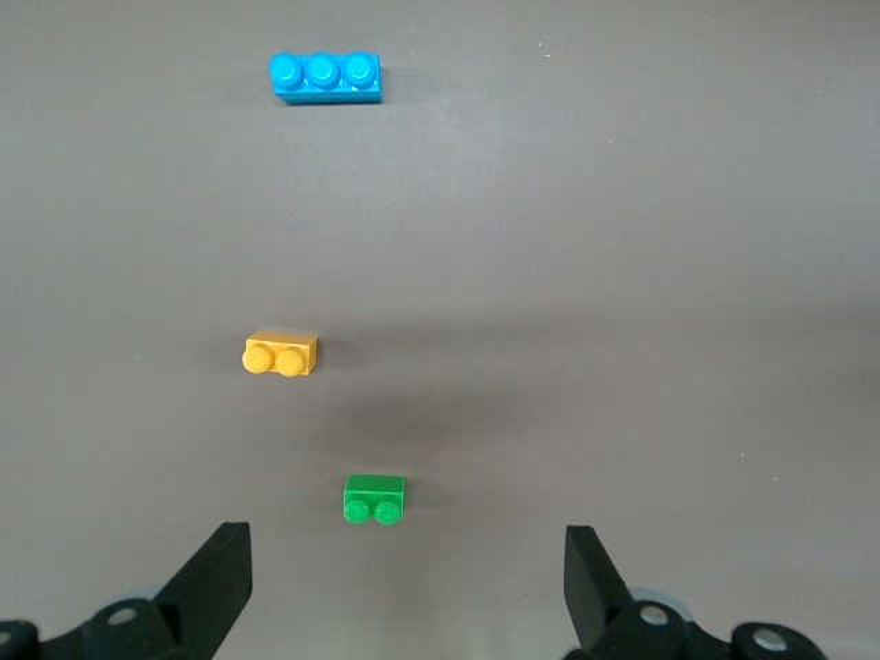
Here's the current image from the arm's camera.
Prompt: Tell me if the blue brick at (x=322, y=76) is on the right or left side of the gripper as shown in the photo.
Response: left

Prompt: The gripper won't move. Which way, right or left in this image, does the green brick at (x=371, y=495) have to travel to get in line with it?
Response: right

Prompt: Could you check whether the gripper is right or left of the yellow block at (x=270, y=351) in this image?
Response: right

Prompt: Using the yellow block at (x=270, y=351) as the anchor, which vertical direction in the image is the blue brick at (x=322, y=76)? Answer up or down.
Response: up

Prompt: Regarding the picture, is the yellow block at (x=270, y=351) down or up from the green brick at (x=371, y=495)?
Response: up

